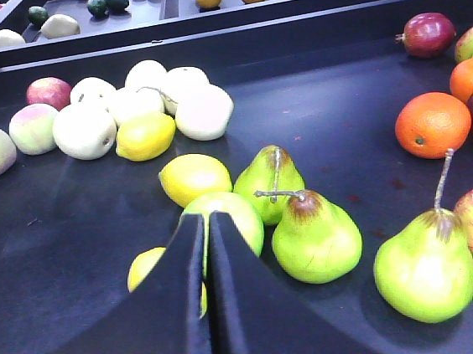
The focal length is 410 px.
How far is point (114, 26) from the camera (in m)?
1.150
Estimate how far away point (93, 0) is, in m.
1.227
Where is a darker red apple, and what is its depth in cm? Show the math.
Pixel: (428, 33)
Opposite edges: (411, 18), (443, 51)
Apparent size = sqrt((443 - 411)^2 + (51 - 18)^2) = 46 px
Real size ≈ 7.7 cm
Depth = focal length * real size / apparent size = 410 * 7.7 / 46 = 68.6 cm
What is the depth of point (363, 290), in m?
0.371
